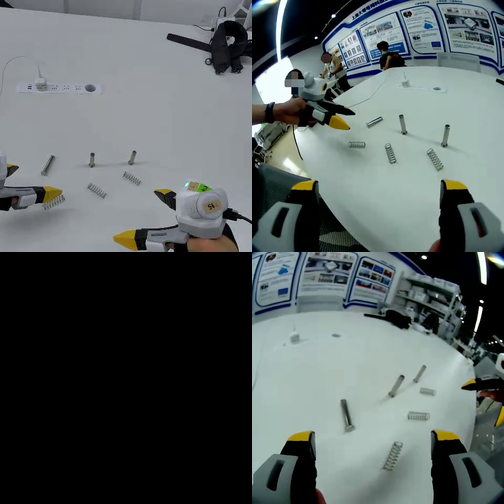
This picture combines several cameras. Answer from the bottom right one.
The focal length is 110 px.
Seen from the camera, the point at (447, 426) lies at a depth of 9.0 inches.
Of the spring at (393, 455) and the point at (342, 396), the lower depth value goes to the spring at (393, 455).
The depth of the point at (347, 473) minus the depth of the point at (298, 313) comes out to -19.5 inches.
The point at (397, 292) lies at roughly 87.3 inches from the camera.
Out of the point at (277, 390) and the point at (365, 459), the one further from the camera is the point at (277, 390).
